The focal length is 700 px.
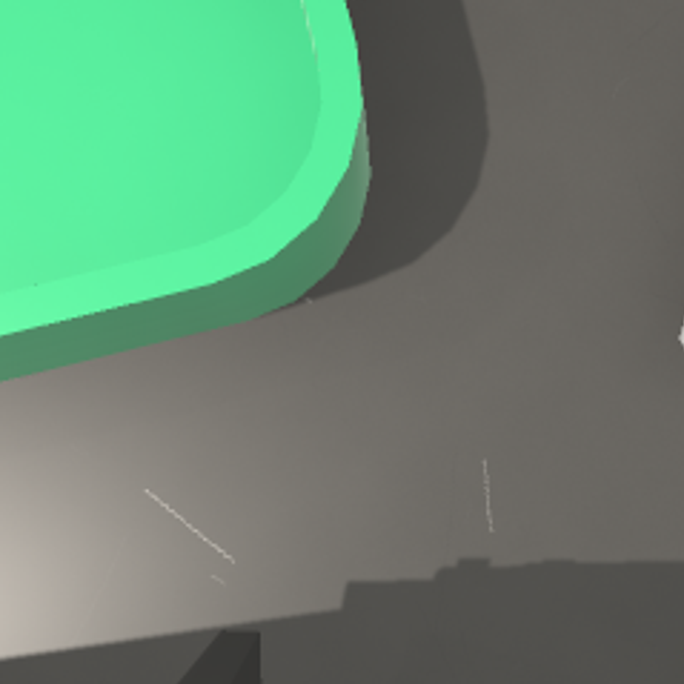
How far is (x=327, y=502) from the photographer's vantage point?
0.438 ft

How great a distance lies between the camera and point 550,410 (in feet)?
0.436

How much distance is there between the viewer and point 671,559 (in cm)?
12.5

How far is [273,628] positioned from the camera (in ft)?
0.425

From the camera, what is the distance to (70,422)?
0.142m

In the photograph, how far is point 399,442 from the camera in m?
0.134

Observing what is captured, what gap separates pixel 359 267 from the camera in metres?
0.142

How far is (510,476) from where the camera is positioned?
13.1 centimetres
